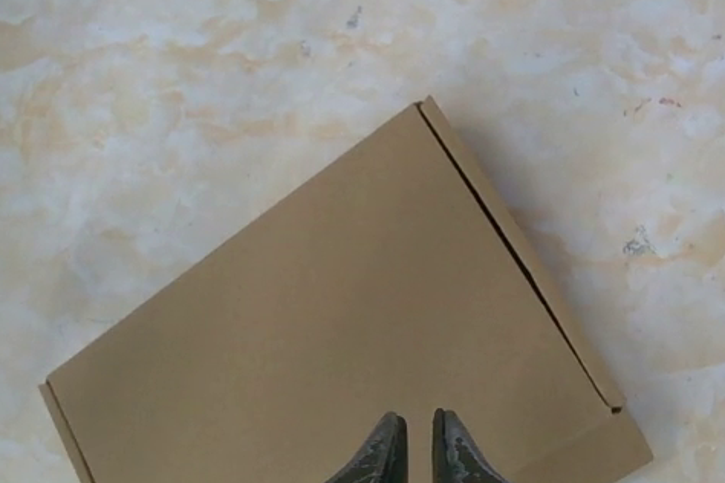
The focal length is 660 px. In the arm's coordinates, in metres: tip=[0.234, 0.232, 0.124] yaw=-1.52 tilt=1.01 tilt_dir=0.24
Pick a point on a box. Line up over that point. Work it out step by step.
Box: pixel (372, 306)
Where the gripper would land: (504, 417)
Gap right in the image ≈ -0.042 m
Gap up in the image ≈ 0.039 m
Image right, in the arm's axes = (cos(yaw), sin(yaw)) = (cos(-1.52), sin(-1.52)) = (0.051, -0.999)
Image up, in the arm's axes = (-sin(yaw), cos(yaw)) = (0.999, 0.051)
Move = gap right × image right + gap up × image up = -0.042 × (0.051, -0.999) + 0.039 × (0.999, 0.051) = (0.037, 0.044) m
Goal = tip + move = (0.234, 0.232) + (0.037, 0.044) = (0.271, 0.276) m
Distance to move = √(0.037² + 0.044²) = 0.057 m
Lined up to begin with (within 0.02 m)? 0.057 ≥ 0.02, so no
